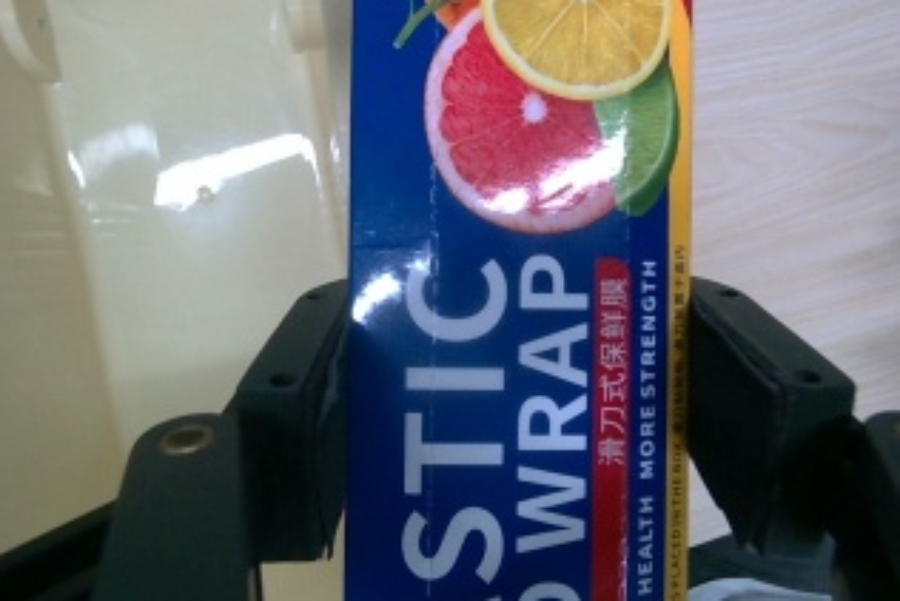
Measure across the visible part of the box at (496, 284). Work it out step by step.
Real span ≈ 5.0 cm
Opposite edges: (348, 283), (687, 286)
Span in pixels = √((687 − 348)² + (286 − 283)²) = 339 px
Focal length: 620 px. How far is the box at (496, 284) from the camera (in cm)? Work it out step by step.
Depth = focal length × real span / span in pixels = 620 × 5.0 / 339 = 9.1 cm
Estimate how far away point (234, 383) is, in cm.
35.0
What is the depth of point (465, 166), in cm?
8.9
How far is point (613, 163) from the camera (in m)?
0.09
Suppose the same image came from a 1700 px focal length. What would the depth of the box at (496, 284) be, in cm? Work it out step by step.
Depth = focal length × real span / span in pixels = 1700 × 5.0 / 339 = 25.1 cm
